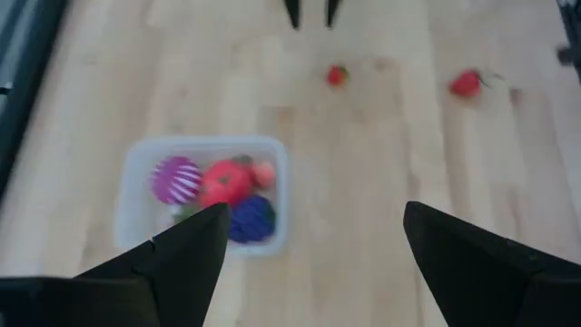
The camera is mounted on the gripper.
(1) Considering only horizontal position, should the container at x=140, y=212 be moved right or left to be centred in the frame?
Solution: right
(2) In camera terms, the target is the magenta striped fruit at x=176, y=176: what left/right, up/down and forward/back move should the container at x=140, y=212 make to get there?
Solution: right: 0.039m, up: 0.038m, forward: 0.001m
